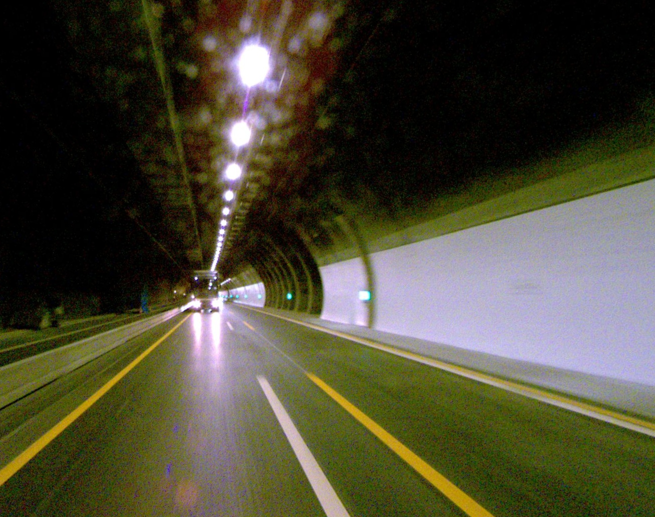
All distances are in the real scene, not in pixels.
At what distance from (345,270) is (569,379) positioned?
1393 centimetres

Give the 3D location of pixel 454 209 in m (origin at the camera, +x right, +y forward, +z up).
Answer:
(2.87, 12.41, 1.15)

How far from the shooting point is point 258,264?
5047 cm

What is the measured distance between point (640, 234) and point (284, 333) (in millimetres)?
12852

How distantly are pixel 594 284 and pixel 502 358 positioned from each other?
264cm

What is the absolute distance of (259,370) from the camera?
9.84 m

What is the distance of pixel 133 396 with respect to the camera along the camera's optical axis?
6875mm

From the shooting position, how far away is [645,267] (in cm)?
817

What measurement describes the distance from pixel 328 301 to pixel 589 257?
17951 mm

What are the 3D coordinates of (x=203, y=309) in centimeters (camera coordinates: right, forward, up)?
(-1193, 4222, -481)

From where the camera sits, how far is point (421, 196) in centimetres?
1326

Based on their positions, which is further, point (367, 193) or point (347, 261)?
point (347, 261)

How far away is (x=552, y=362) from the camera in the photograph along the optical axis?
377 inches

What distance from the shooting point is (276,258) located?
124 ft

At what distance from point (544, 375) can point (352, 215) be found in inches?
387

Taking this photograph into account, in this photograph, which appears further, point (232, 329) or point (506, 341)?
point (232, 329)

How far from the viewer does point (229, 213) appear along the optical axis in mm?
31968

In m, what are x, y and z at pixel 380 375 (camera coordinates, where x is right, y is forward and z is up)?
(0.96, 9.39, -2.33)

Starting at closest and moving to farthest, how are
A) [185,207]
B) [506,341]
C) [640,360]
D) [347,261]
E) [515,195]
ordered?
1. [640,360]
2. [515,195]
3. [506,341]
4. [347,261]
5. [185,207]

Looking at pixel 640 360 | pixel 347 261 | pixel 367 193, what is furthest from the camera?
pixel 347 261

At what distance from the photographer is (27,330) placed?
18.9 m

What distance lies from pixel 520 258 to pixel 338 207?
9039mm

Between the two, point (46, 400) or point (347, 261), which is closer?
point (46, 400)
